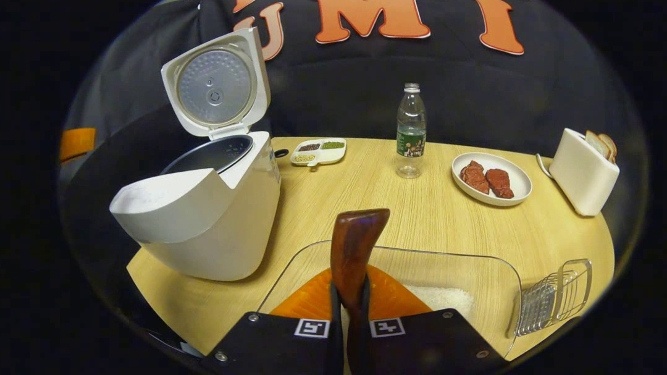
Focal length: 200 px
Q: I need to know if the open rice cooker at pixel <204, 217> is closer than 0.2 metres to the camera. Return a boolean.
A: true
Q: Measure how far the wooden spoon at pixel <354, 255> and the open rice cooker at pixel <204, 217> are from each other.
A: 0.141 metres
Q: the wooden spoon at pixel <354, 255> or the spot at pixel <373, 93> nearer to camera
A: the wooden spoon at pixel <354, 255>
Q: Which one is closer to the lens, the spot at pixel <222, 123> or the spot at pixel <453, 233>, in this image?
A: the spot at pixel <453, 233>
